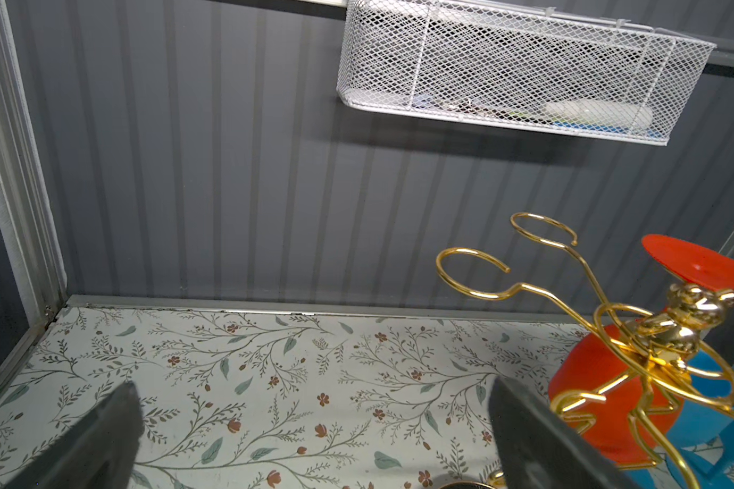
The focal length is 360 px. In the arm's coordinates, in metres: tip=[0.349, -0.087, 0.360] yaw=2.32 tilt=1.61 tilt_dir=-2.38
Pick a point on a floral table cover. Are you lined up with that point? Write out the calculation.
Floral table cover: at (303, 412)
Going straight down, the gripper lands: below the image
Offset right in the image ~ 0.024 m
Offset up in the image ~ 0.247 m
Image right, in the arm's axes = (cos(yaw), sin(yaw)) = (cos(2.32), sin(2.32)) = (-0.681, 0.732)
Image up, in the arm's axes = (-sin(yaw), cos(yaw)) = (-0.732, -0.681)
Move = offset right * image right + offset up * image up = 0.024 * (-0.681, 0.732) + 0.247 * (-0.732, -0.681) = (-0.197, -0.151) m
New position = tip + move = (0.349, -0.087) + (-0.197, -0.151) = (0.152, -0.238) m
Length of the move = sqrt((-0.197)**2 + (-0.151)**2) = 0.248 m
Lined up (within 0.02 m)? 0.248 >= 0.02, so no
